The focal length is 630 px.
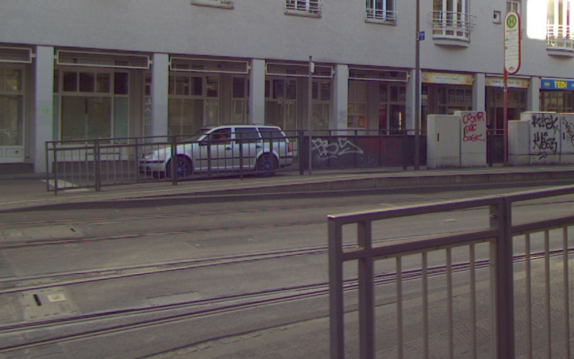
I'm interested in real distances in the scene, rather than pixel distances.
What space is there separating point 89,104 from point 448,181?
1340 cm

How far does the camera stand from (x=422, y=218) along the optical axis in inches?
363

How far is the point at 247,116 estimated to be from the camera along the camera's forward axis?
69.3 ft

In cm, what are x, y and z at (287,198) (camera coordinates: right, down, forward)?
(2, 31, 1146)

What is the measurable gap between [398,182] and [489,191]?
177 cm

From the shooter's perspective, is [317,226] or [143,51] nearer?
[317,226]

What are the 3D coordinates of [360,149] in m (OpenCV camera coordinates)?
(1.73, -0.68, 14.66)

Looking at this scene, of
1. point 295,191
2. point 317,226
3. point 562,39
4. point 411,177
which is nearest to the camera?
point 317,226

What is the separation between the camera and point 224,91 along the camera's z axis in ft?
77.3

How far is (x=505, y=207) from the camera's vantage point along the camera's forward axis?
10151 millimetres

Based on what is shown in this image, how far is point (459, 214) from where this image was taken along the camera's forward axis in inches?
373

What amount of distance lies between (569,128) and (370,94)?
10.5 m

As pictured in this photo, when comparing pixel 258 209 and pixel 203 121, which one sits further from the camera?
pixel 203 121

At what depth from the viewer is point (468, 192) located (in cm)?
1197

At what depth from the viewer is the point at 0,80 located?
66.8ft

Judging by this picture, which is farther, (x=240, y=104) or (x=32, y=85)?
(x=240, y=104)

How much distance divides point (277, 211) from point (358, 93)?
1729 centimetres

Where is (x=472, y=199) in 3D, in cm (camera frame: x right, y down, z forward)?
(335, 34, 1124)

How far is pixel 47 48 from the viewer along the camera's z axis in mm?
18014

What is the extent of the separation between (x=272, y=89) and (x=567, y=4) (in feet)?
46.9

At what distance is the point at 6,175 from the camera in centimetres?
1729

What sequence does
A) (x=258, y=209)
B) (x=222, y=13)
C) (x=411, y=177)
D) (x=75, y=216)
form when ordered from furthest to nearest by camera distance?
(x=222, y=13), (x=411, y=177), (x=258, y=209), (x=75, y=216)

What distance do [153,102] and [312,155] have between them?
7346mm
